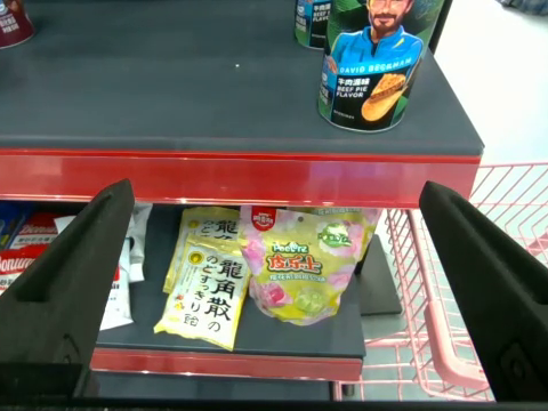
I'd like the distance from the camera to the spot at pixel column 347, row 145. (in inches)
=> Around 10.7 inches
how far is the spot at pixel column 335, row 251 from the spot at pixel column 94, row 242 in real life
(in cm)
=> Around 44.3 centimetres
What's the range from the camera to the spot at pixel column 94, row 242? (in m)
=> Around 0.089 metres
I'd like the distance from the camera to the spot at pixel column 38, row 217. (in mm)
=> Around 730 millimetres
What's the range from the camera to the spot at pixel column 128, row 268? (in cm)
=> Around 62.8 centimetres
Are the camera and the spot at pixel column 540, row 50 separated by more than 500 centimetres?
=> Nope
